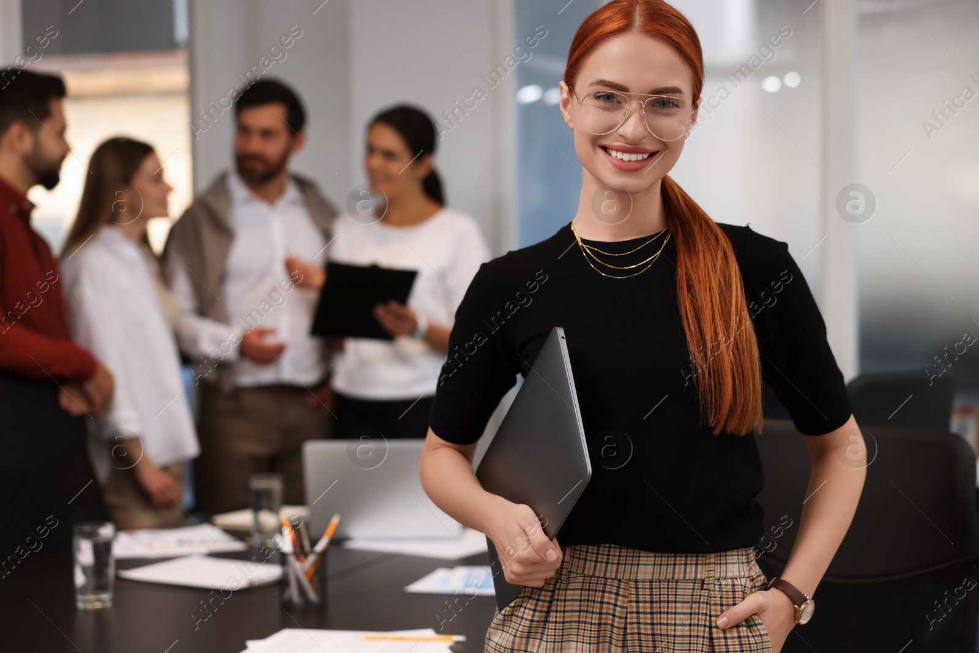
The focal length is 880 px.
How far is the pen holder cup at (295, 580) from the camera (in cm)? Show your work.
Edges: (292, 553), (292, 607)
Real span ≈ 10.1 cm
Span in the image = 607 − 553 = 54 px
Distance from the camera = focal length × real span / span in the image = 880 × 10.1 / 54 = 164.6 cm
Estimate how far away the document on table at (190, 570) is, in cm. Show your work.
Edges: (118, 575), (282, 567)
Real span ≈ 35.1 cm
Span in the image = √((282 − 118)² + (575 − 567)²) = 164 px
Distance from the camera = focal length × real span / span in the image = 880 × 35.1 / 164 = 188.3 cm
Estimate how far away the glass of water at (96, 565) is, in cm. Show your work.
Edges: (94, 521), (94, 608)
Real span ≈ 16.7 cm
Span in the image = 608 − 521 = 87 px
Distance from the camera = focal length × real span / span in the image = 880 × 16.7 / 87 = 168.9 cm
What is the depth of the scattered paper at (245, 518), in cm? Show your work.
Edges: (214, 524), (309, 512)
Real span ≈ 26.0 cm
Span in the image = √((309 − 214)² + (524 − 512)²) = 96 px
Distance from the camera = focal length × real span / span in the image = 880 × 26.0 / 96 = 238.3 cm
